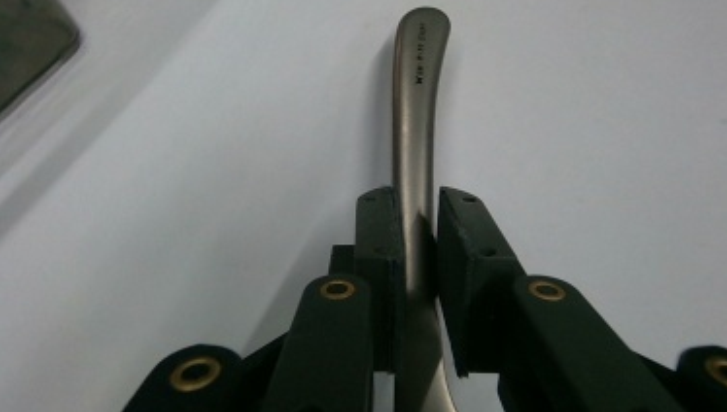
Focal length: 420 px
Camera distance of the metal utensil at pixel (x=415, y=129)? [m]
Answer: That's 0.115 m.
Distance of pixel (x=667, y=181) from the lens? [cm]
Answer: The camera is 14.1 cm from pixel (x=667, y=181).
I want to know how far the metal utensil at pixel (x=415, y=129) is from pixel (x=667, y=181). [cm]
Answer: 9.6 cm
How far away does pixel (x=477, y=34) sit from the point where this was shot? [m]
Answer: Estimated at 0.166 m.
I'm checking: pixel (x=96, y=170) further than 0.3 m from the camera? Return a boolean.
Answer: False
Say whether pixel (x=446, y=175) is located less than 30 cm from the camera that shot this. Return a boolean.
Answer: True
